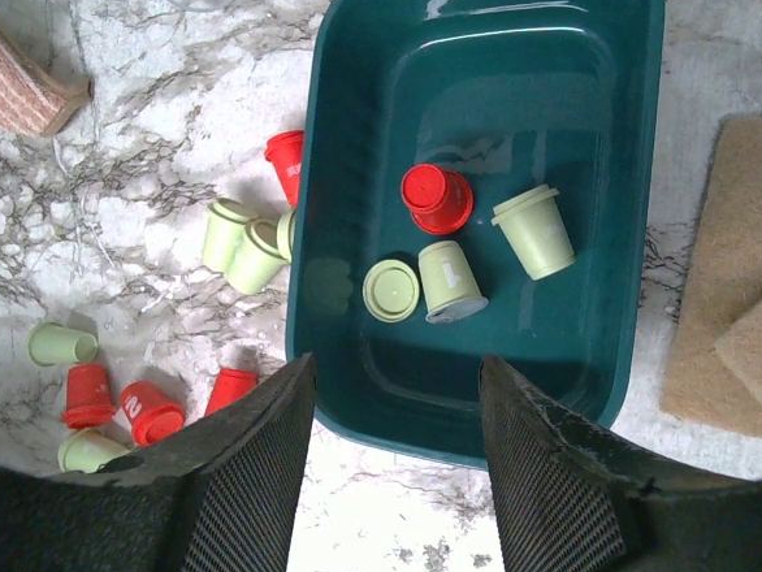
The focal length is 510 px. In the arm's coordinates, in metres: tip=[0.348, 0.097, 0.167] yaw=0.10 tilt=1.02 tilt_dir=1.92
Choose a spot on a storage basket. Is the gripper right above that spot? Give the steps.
Storage basket: pixel (362, 138)
Where the gripper would land: (494, 366)
Gap right in the image ≈ -0.070 m
Gap up in the image ≈ 0.134 m
Image right, in the arm's axes = (cos(yaw), sin(yaw)) = (cos(0.10), sin(0.10)) = (0.995, 0.100)
Image up, in the arm's axes = (-sin(yaw), cos(yaw)) = (-0.100, 0.995)
Move = gap right × image right + gap up × image up = -0.070 × (0.995, 0.100) + 0.134 × (-0.100, 0.995) = (-0.083, 0.126) m
Goal = tip + move = (0.348, 0.097) + (-0.083, 0.126) = (0.265, 0.223) m
Distance to move = √((-0.083)² + 0.126²) = 0.151 m
Lined up (within 0.02 m)? 0.151 ≥ 0.02, so no
